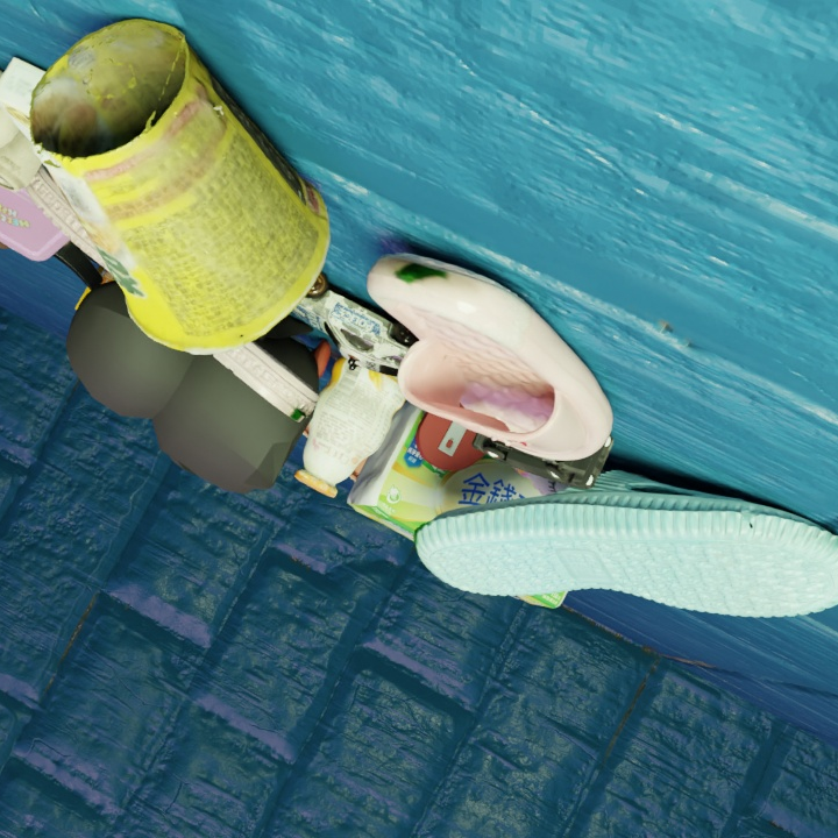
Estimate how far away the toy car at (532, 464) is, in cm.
67.3
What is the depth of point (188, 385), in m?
0.72
